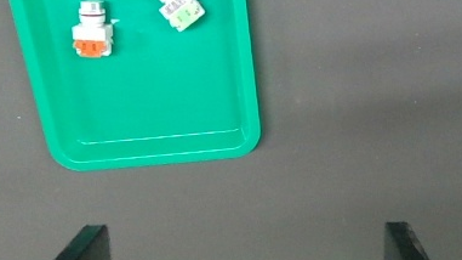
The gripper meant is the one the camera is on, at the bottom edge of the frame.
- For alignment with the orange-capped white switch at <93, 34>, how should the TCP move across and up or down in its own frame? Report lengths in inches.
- Go 7.9 inches to the left and 3.0 inches up.
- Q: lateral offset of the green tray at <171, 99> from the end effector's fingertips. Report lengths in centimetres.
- About 12.5 centimetres to the left.
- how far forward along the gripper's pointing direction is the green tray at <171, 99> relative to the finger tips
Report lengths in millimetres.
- Around 425 millimetres forward.
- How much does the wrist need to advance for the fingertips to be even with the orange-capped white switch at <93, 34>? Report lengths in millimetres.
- 380 millimetres ahead.
